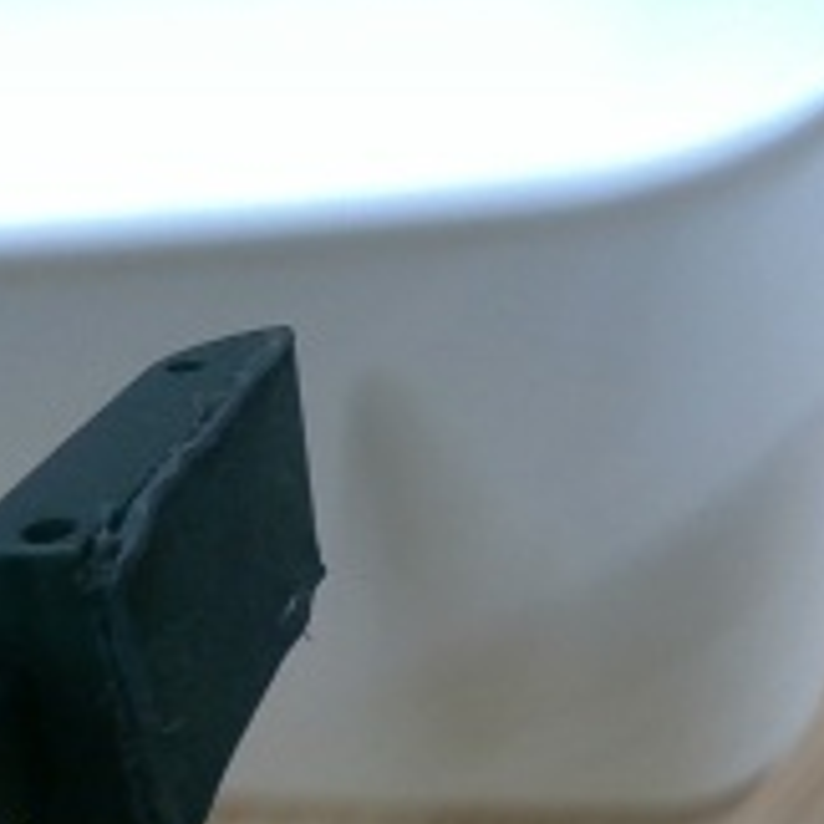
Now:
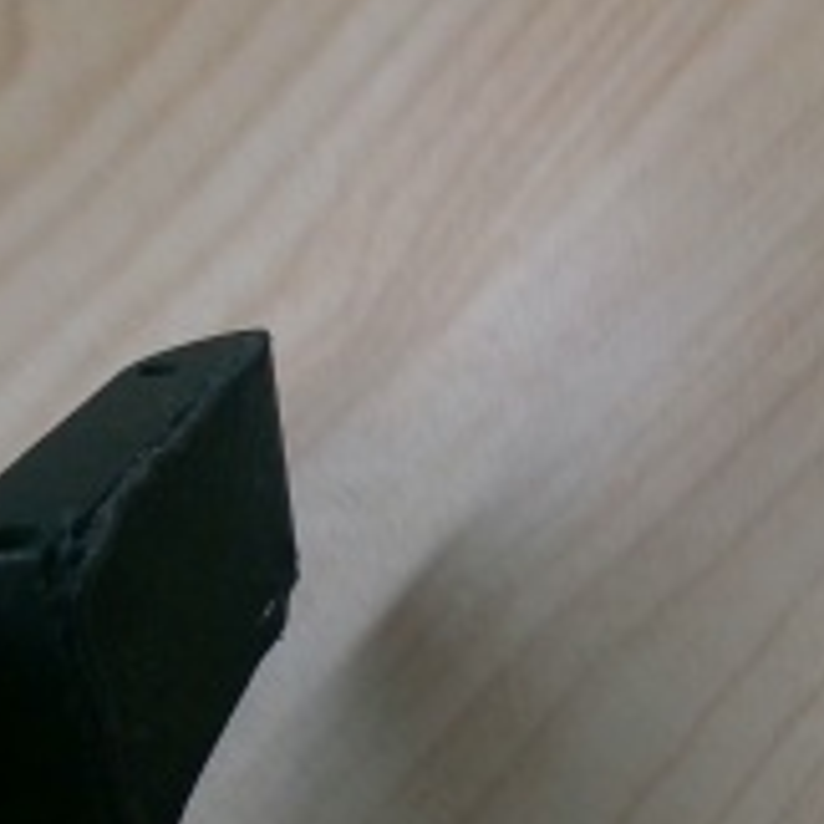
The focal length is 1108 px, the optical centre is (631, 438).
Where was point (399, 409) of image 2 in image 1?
out of view
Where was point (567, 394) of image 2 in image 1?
out of view
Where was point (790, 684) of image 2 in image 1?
out of view
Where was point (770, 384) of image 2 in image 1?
out of view
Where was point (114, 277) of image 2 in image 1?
out of view
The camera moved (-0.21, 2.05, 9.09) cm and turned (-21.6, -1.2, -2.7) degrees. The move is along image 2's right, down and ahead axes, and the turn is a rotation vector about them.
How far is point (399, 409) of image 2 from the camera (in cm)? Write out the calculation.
Same point in image 1: out of view, so can't triangulate
Depth by eye: about 12.5 cm
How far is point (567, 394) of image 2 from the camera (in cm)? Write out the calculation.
Same point in image 1: out of view, so can't triangulate
Depth by eye: about 12.4 cm
